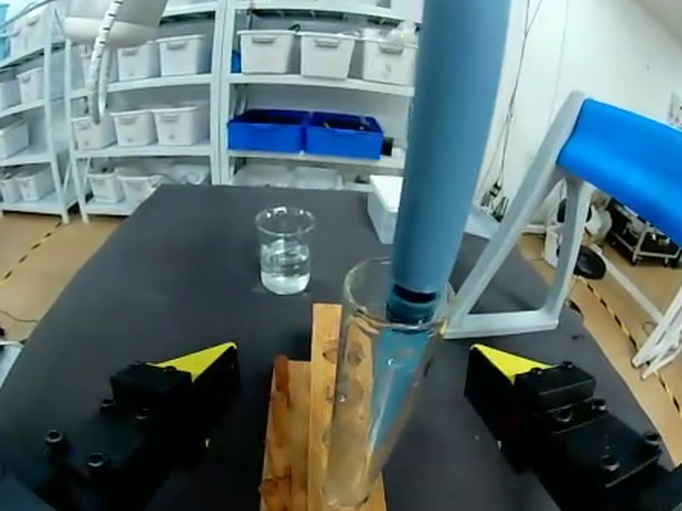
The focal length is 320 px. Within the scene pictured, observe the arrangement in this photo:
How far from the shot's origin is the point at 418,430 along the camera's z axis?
232mm

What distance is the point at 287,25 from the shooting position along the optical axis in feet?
5.46

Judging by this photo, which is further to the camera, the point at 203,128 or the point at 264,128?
the point at 203,128

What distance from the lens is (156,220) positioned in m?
0.48

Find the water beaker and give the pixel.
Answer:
[286, 250]

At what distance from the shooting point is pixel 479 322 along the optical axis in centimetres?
32.8

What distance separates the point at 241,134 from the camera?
1.57 meters

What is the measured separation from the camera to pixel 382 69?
1.43 metres

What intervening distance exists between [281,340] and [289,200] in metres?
0.34

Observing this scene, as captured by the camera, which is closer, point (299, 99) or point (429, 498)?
point (429, 498)

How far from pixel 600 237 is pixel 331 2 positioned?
109.18 inches

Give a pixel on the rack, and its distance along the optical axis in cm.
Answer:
(321,505), 11.3 cm

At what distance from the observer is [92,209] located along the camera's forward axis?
182.2 cm

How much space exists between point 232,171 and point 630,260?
11.313 feet

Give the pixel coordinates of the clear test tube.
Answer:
(373,385)

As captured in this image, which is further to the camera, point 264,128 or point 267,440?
point 264,128

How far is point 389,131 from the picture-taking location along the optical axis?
2176 mm

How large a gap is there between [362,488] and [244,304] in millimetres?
272

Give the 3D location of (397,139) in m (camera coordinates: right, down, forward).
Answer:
(0.405, -0.837, 2.199)

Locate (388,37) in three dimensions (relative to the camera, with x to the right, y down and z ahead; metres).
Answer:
(0.216, -1.038, 1.271)
